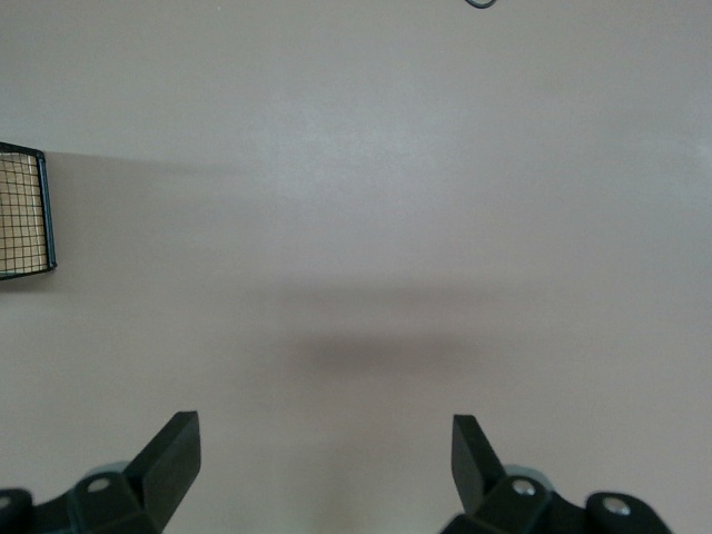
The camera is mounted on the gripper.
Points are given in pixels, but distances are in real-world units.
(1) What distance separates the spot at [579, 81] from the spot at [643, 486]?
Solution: approximately 571 millimetres
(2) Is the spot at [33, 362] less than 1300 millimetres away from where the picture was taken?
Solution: yes
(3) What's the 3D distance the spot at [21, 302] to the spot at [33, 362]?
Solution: approximately 86 millimetres
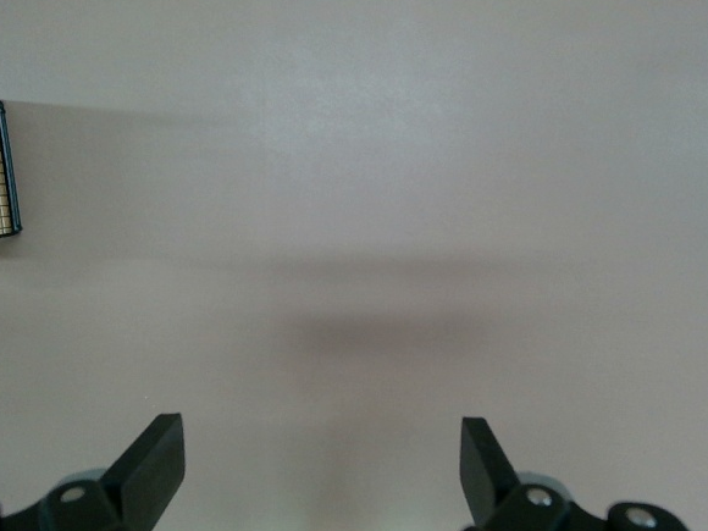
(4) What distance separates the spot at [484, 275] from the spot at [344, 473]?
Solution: approximately 320 millimetres
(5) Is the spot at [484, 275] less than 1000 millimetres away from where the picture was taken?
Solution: yes
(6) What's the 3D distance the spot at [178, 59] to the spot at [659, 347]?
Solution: approximately 678 millimetres
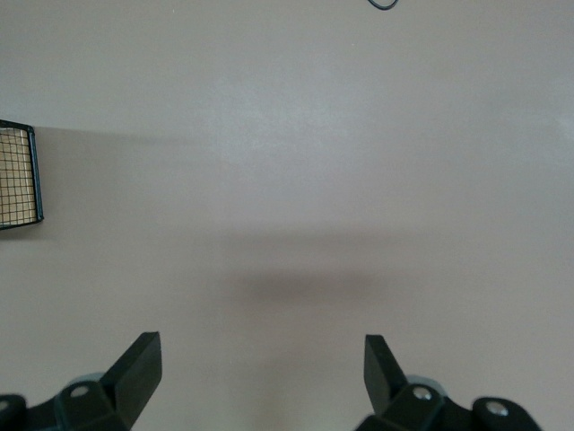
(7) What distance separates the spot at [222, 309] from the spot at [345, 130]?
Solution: approximately 362 millimetres
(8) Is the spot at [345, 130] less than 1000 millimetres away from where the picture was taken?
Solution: yes
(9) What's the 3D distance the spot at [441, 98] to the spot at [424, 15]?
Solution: approximately 127 millimetres
